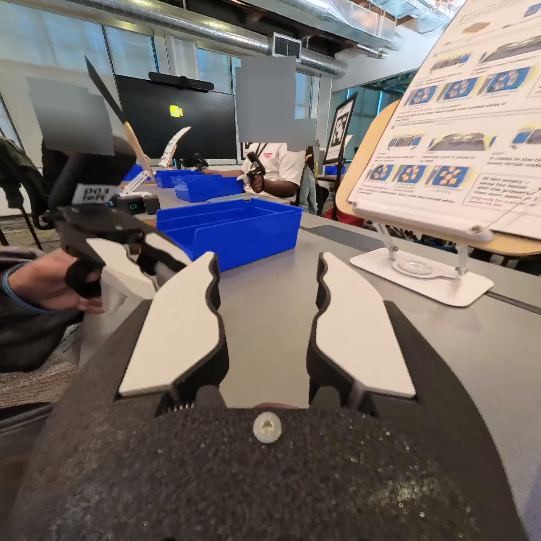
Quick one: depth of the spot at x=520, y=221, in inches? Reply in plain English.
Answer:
From where the picture was taken, the spot at x=520, y=221 is about 10.8 in away.
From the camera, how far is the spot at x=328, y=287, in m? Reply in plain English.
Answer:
The spot at x=328, y=287 is at a depth of 0.098 m.
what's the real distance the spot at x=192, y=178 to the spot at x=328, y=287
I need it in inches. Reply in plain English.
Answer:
The spot at x=192, y=178 and the spot at x=328, y=287 are 46.4 in apart.
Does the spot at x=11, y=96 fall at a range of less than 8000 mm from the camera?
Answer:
Yes
